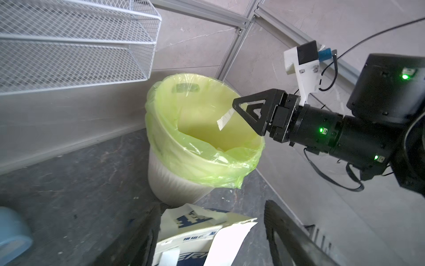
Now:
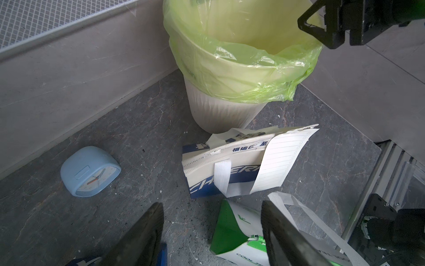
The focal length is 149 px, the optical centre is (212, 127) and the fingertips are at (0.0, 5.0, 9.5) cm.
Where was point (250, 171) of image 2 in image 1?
[197, 258]
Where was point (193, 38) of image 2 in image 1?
[169, 130]
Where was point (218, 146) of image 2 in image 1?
[170, 235]
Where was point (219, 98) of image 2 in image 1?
[180, 177]
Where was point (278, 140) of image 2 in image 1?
[224, 232]
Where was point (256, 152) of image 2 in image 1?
[205, 241]
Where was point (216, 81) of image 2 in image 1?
[180, 164]
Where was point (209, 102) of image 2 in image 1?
[169, 176]
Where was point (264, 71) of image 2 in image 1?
[219, 167]
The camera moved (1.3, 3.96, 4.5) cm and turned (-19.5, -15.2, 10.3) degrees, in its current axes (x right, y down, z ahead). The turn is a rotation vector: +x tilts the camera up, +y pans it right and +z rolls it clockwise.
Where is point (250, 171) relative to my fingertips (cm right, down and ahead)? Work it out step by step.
In image 1: (197, 258)
Lens distortion: small, but non-square pixels can throw off triangulation
Depth ≈ 27.7 cm
Right of the camera ≈ 7.2 cm
Down from the camera ≈ 7.7 cm
From the fingertips = (right, down, depth) - fingertips = (7.2, 7.7, 27.7) - (0.0, 5.0, 9.5) = (7.2, 2.7, 18.2) cm
Between the fingers? no
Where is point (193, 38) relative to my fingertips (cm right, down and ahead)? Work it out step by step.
In image 1: (169, 130)
Lens distortion: small, but non-square pixels can throw off triangulation
Depth ≈ 20.9 cm
Right of the camera ≈ -2.6 cm
Down from the camera ≈ -11.7 cm
From the fingertips = (right, down, depth) - fingertips = (-2.6, -11.7, 20.9) - (0.0, 5.0, 9.5) = (-2.6, -16.7, 11.4) cm
Between the fingers? no
